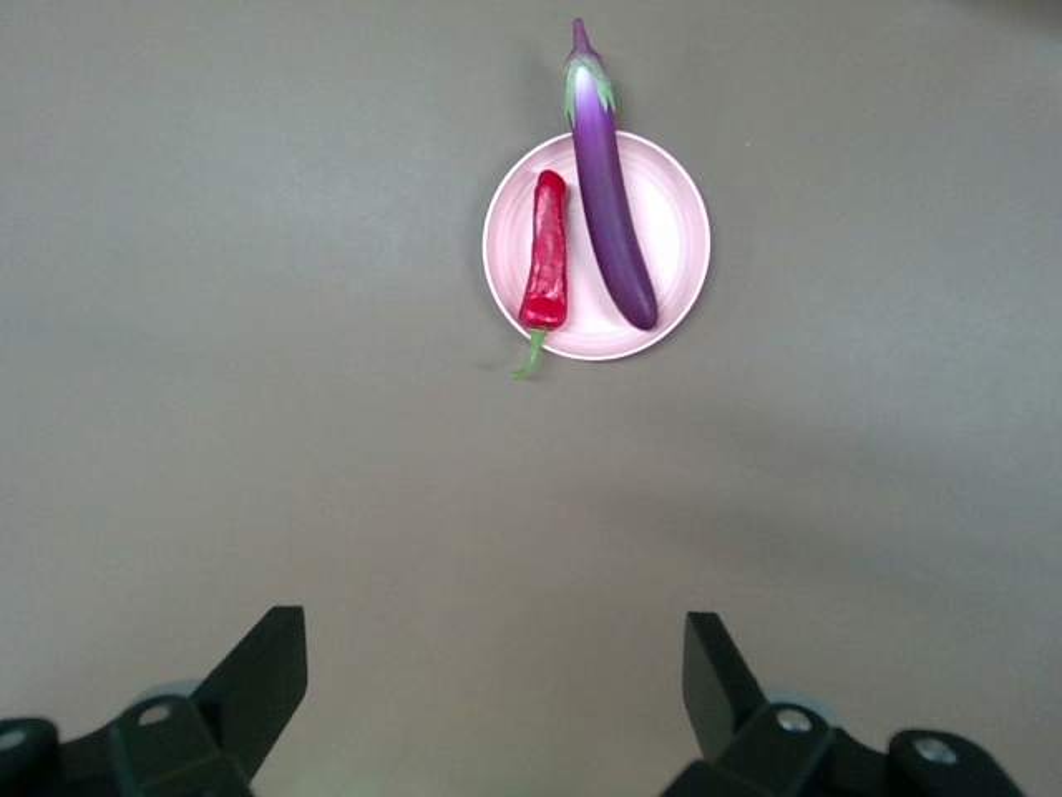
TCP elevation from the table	45 centimetres
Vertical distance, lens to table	60 centimetres
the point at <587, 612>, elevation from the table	0 centimetres
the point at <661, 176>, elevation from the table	2 centimetres
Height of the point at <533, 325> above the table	3 centimetres
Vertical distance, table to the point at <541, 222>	3 centimetres
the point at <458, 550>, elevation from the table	0 centimetres
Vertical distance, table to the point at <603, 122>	7 centimetres
